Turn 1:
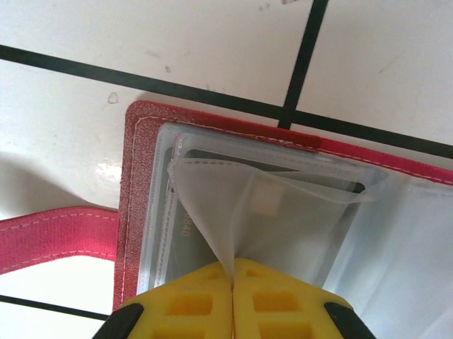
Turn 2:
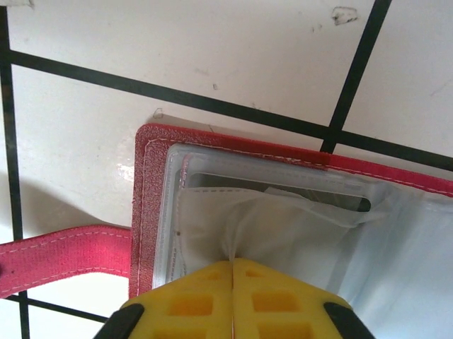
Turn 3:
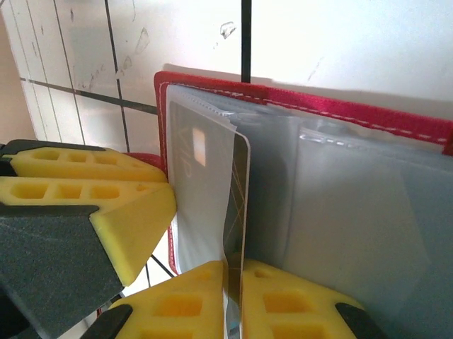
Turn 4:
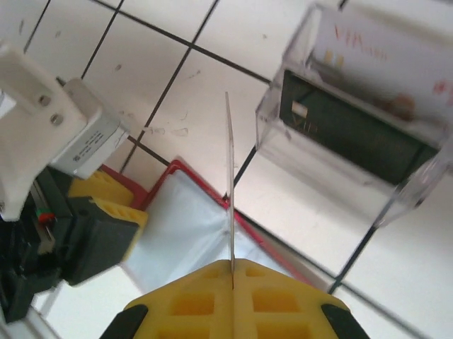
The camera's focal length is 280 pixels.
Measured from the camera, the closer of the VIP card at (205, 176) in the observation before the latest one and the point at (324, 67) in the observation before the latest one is the point at (324, 67) in the observation before the latest one.
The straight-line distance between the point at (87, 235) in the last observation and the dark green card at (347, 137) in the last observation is 17.1 centimetres.
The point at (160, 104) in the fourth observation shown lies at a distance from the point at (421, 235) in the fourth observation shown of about 22.4 centimetres.
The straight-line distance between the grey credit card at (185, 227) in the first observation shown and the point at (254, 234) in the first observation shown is 2.3 centimetres.
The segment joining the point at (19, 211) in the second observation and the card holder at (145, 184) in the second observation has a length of 5.3 centimetres.
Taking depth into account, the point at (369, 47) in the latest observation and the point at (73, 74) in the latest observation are 28.1 centimetres apart.
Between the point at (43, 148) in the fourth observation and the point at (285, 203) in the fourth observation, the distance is 15.6 centimetres.
